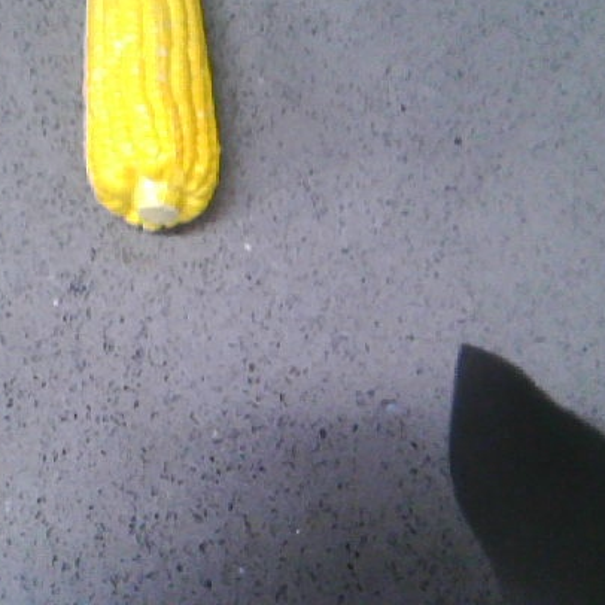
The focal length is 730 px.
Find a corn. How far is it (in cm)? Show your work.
Position in the image: (151, 151)
Endpoints: (84, 61), (207, 58)
Size in the image = sqrt((207 - 84)^2 + (61 - 58)^2) = 123 px
Real size ≈ 4.7 cm
Depth = focal length * real size / size in the image = 730 * 4.7 / 123 = 27.9 cm
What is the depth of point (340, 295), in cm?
28.0
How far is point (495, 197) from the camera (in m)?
0.301
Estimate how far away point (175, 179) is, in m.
0.259
